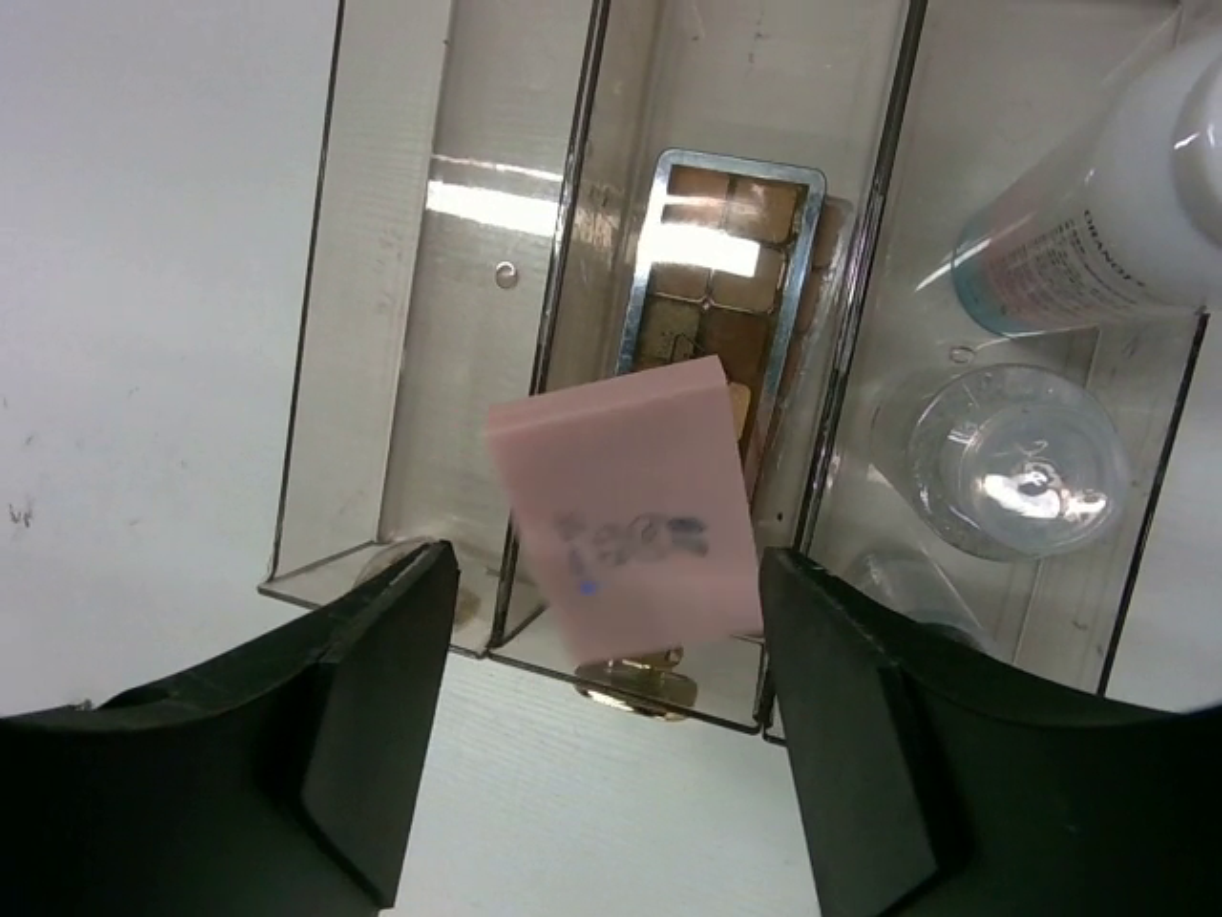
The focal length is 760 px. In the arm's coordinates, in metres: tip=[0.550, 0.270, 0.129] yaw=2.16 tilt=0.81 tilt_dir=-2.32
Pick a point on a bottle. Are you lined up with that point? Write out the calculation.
Bottle: pixel (1104, 237)
Going straight down, the gripper lands at: (689, 490)
Offset right in the picture ≈ 0.088 m
Offset up in the picture ≈ 0.058 m
Picture right, in the arm's axes = (cos(yaw), sin(yaw)) = (cos(2.16), sin(2.16)) = (-0.556, 0.831)
Picture up, in the arm's axes = (-sin(yaw), cos(yaw)) = (-0.831, -0.556)
Move = offset right * picture right + offset up * picture up = 0.088 * (-0.556, 0.831) + 0.058 * (-0.831, -0.556) = (-0.097, 0.041) m
Target = tip + move = (0.550, 0.270) + (-0.097, 0.041) = (0.453, 0.311) m
Length of the move = sqrt((-0.097)^2 + 0.041^2) = 0.105 m
Lined up (within 0.02 m)? 0.105 >= 0.02, so no
